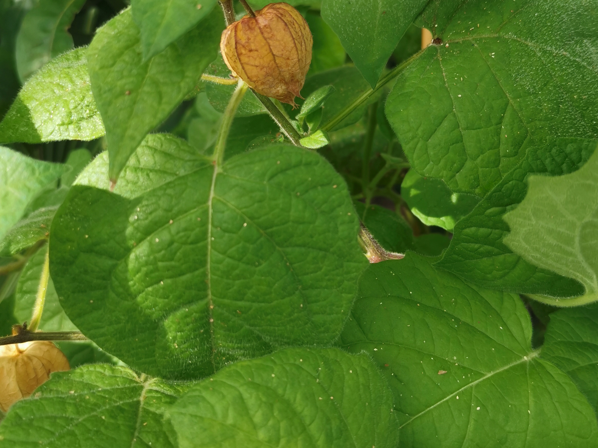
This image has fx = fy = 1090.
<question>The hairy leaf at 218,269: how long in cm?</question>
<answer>9.3</answer>
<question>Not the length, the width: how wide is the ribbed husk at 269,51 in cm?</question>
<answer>3.1</answer>
